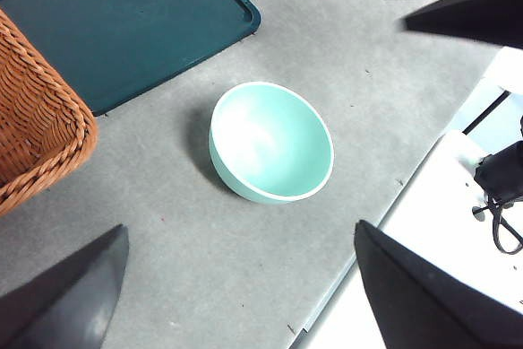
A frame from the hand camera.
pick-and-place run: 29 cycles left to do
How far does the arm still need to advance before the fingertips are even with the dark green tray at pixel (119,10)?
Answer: Something like 351 mm.
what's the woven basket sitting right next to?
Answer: the dark green tray
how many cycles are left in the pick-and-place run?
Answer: There are 29 cycles left.
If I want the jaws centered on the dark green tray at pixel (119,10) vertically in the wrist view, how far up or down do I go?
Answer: Jog 44 mm up.
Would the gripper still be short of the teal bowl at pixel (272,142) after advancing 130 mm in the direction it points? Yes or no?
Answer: Yes.
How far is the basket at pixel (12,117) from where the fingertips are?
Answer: Distance is 281 mm.
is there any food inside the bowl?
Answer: no, it's empty
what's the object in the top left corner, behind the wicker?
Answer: It's a flat dark green tray.
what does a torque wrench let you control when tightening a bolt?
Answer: how much torque is applied
